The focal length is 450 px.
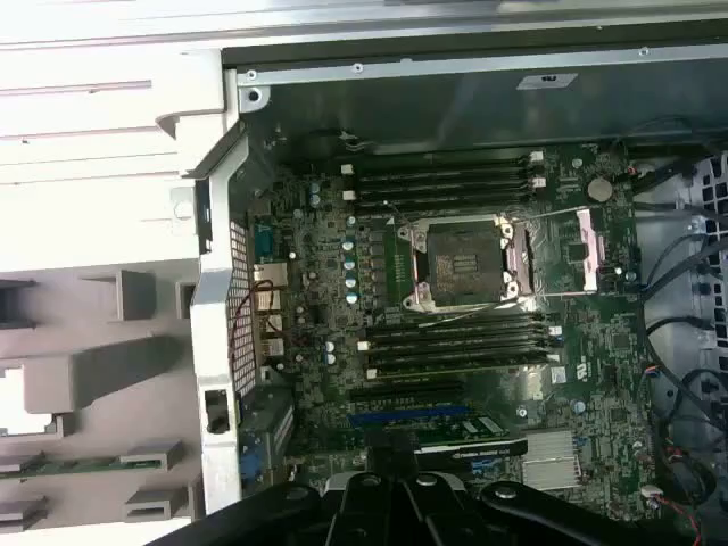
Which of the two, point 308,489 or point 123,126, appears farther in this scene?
point 123,126

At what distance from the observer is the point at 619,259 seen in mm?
364

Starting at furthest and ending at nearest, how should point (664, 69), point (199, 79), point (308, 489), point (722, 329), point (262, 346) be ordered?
point (722, 329) > point (262, 346) > point (664, 69) > point (199, 79) > point (308, 489)

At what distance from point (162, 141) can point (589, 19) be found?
384mm

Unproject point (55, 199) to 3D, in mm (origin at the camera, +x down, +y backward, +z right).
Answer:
(-66, -374, -259)

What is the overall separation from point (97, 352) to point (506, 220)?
30.1 centimetres

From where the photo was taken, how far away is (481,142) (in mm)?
353

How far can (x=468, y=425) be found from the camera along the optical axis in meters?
0.312

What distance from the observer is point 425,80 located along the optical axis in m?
0.221

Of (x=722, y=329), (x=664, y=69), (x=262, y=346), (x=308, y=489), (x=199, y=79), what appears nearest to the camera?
(x=308, y=489)

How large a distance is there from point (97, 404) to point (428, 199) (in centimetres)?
31.5

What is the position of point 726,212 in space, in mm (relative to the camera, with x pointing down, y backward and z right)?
(-52, -351, 286)

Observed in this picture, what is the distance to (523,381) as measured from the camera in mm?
358

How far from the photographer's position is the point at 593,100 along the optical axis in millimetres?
285

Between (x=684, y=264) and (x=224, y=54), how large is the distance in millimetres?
320

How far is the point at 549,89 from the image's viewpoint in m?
0.263

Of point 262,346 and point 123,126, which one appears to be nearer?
point 262,346

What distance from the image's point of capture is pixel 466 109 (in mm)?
282

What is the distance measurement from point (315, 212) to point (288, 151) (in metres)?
0.052

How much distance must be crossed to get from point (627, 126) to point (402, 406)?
0.905ft

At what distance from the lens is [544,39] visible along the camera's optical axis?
0.213 metres

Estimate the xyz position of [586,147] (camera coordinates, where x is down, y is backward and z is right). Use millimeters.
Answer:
(-108, -366, 182)
